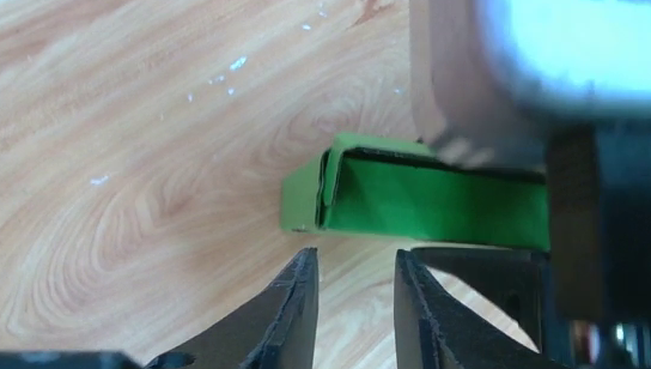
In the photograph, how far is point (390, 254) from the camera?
0.817 ft

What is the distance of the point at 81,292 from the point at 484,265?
16.2cm

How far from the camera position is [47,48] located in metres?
0.225

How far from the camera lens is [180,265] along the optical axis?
22.7 centimetres

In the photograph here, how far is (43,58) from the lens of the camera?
0.224m

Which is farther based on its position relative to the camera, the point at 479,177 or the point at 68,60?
the point at 68,60

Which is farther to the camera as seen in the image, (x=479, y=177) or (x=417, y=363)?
(x=479, y=177)

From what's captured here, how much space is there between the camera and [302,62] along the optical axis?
249 millimetres

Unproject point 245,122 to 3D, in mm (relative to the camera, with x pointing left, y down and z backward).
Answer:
(36, -28, -240)

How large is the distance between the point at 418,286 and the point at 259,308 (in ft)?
0.115

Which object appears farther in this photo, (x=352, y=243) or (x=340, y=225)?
(x=352, y=243)

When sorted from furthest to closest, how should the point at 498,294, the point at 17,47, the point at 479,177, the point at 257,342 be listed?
the point at 17,47, the point at 479,177, the point at 498,294, the point at 257,342

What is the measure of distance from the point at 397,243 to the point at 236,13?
0.434 ft

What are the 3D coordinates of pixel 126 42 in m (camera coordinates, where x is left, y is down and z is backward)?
(0.086, -0.062, -0.232)

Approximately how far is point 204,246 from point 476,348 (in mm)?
170

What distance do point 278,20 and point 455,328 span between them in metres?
0.196

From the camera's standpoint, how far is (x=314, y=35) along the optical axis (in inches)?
9.94

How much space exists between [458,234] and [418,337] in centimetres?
8.4

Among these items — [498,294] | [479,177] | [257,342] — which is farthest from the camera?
[479,177]

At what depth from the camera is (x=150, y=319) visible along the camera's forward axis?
0.222m

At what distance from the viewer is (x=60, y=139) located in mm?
222

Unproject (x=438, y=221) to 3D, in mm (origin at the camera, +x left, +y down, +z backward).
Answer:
(-37, 12, -166)

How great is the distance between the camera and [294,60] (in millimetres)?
249
